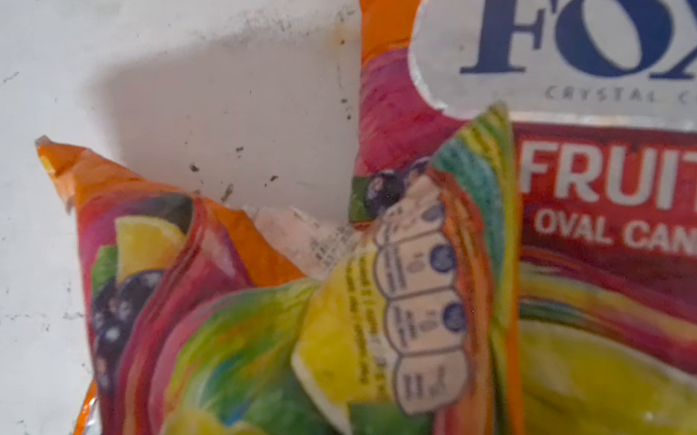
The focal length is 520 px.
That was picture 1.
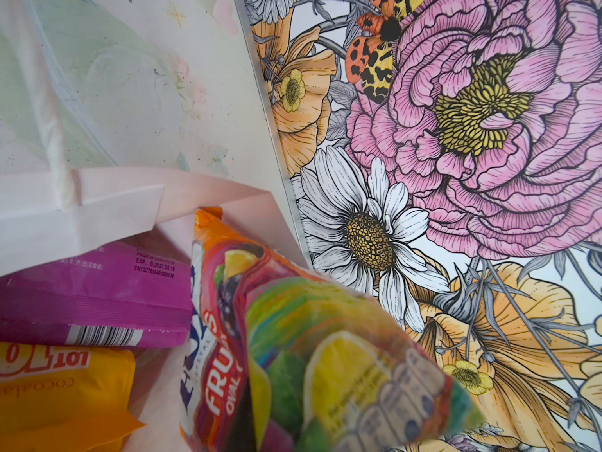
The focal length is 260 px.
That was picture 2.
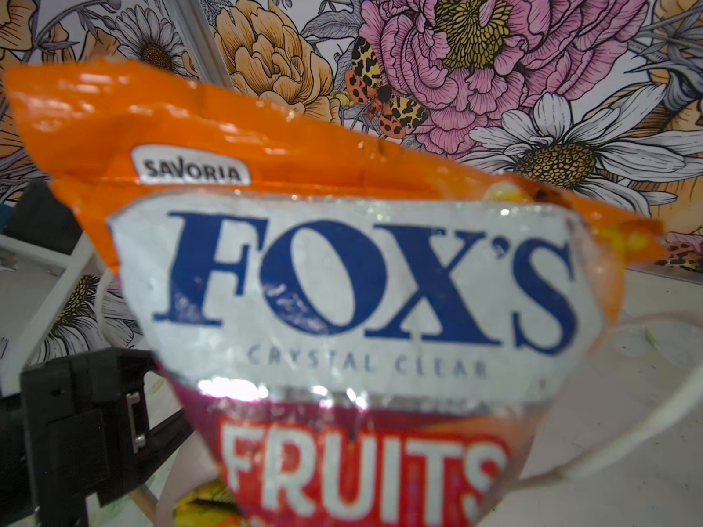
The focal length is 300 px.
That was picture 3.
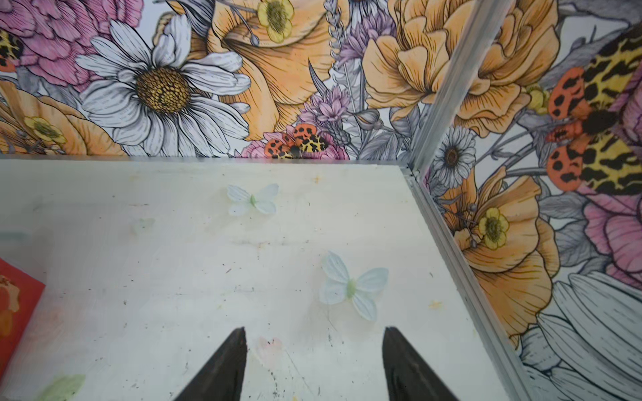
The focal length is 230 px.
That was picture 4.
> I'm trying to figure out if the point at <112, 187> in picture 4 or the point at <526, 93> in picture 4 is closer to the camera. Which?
The point at <526, 93> in picture 4.
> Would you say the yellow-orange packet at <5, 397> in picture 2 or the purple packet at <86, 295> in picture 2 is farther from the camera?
The purple packet.
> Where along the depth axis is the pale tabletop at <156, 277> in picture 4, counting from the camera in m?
0.328 metres.
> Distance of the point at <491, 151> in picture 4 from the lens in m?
0.381 metres.
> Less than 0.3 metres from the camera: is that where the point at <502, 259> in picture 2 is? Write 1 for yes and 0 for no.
0
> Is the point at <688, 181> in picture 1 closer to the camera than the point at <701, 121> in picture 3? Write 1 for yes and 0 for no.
1
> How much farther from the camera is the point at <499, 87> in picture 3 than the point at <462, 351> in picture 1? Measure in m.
0.346 metres.
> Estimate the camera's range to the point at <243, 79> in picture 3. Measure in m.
0.622 metres.
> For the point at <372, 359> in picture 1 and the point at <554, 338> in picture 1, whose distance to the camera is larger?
The point at <554, 338> in picture 1.
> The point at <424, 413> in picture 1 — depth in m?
0.077 metres.
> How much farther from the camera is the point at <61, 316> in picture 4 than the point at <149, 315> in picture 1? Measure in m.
0.200 metres.
